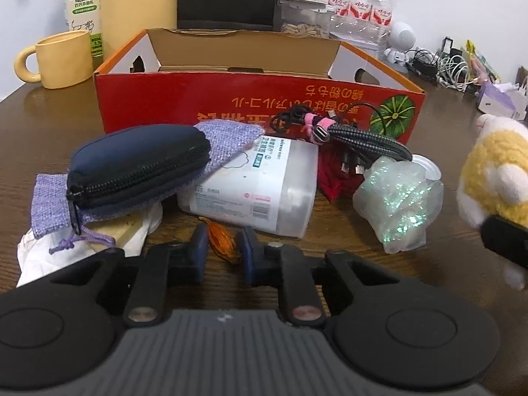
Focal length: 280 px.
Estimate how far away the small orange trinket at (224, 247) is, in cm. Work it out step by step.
True size ≈ 2.8 cm
Edge pixels: (213, 221), (231, 263)
Size in pixels = √((231 − 213)² + (263 − 221)²) = 46 px
Depth = focal length × true size / size in pixels = 280 × 2.8 / 46 = 17.0 cm
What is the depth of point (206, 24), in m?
0.531
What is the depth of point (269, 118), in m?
0.249
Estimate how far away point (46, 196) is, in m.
0.142
